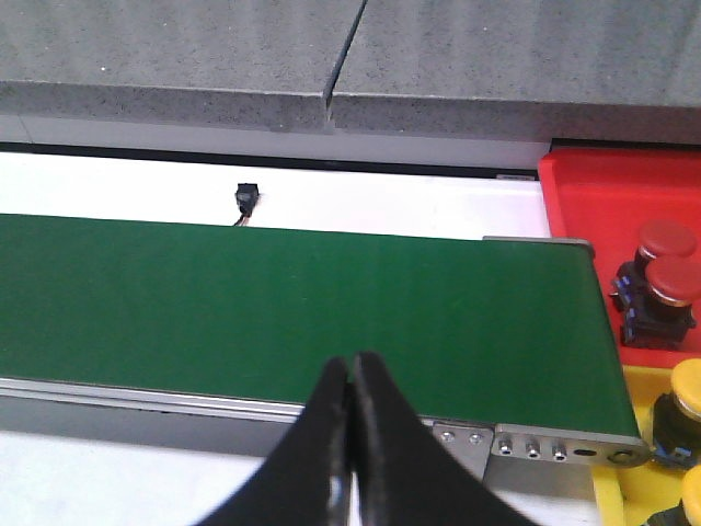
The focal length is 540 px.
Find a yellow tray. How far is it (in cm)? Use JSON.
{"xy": [639, 492], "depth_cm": 33.1}
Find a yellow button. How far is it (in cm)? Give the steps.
Location: (687, 373)
Edges: (686, 361), (686, 406)
Size in pixels = 406 − 361 = 45 px
Real size ≈ 2.7 cm
Depth = focal length × real size ÷ size in pixels = 540 × 2.7 ÷ 45 = 32.4 cm
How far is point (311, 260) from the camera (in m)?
0.393
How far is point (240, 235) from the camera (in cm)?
41.6
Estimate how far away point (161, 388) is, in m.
0.322
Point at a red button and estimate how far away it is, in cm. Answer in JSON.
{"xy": [665, 238], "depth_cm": 38.0}
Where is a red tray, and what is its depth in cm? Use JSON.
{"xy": [602, 192], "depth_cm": 53.7}
